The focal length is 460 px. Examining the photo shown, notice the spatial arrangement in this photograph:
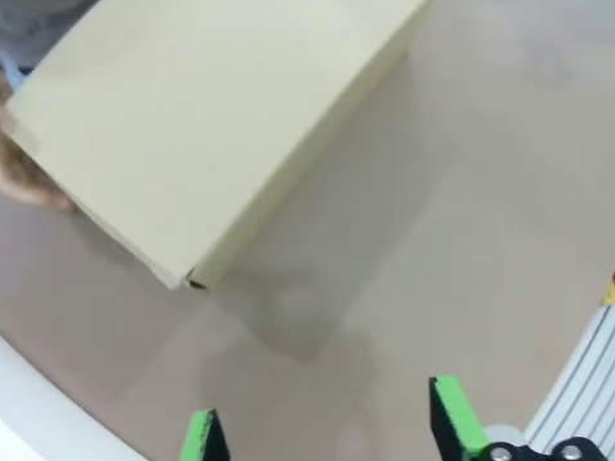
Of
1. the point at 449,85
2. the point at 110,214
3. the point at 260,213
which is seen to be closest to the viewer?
the point at 110,214

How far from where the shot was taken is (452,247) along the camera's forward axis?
1.452 feet

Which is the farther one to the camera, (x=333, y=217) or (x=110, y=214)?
(x=333, y=217)

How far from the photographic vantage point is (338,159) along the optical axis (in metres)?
0.45

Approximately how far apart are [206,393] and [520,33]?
535 mm

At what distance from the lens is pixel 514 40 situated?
491mm

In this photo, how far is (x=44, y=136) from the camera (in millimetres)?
307

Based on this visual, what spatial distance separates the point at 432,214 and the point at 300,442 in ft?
0.83

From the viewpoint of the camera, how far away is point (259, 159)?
0.32 meters

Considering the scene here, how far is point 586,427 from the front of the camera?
1.829 ft

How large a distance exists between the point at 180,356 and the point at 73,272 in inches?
5.32

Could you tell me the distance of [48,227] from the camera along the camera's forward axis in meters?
0.42

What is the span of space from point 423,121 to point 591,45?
292 millimetres

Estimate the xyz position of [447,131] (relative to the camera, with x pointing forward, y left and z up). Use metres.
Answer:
(0.463, -0.146, 0.104)

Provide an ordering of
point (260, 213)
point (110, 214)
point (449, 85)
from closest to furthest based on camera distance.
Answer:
point (110, 214)
point (260, 213)
point (449, 85)

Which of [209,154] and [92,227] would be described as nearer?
[209,154]

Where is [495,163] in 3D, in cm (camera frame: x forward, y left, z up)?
(46.1, -19.7, 7.2)

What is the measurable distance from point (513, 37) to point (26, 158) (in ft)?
1.76

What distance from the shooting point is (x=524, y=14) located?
50.0 centimetres

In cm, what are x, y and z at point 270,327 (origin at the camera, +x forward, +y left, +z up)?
(41.8, 3.3, -8.8)

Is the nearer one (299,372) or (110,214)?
(110,214)

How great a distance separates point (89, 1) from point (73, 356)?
43.4cm

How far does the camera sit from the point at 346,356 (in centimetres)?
41.8
